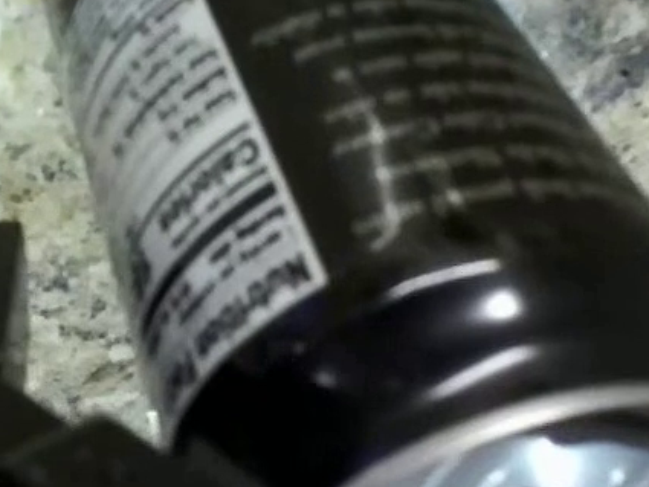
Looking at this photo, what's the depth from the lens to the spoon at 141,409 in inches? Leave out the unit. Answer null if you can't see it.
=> null
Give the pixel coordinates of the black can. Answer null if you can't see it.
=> 365,106
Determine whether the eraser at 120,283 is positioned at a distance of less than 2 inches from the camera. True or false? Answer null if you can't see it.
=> null
